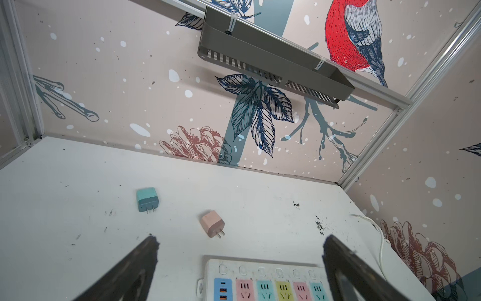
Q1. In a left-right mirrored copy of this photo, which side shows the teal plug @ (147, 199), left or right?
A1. right

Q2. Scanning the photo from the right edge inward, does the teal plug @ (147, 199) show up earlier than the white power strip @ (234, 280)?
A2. no

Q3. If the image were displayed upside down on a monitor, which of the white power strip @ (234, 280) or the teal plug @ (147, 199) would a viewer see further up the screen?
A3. the white power strip

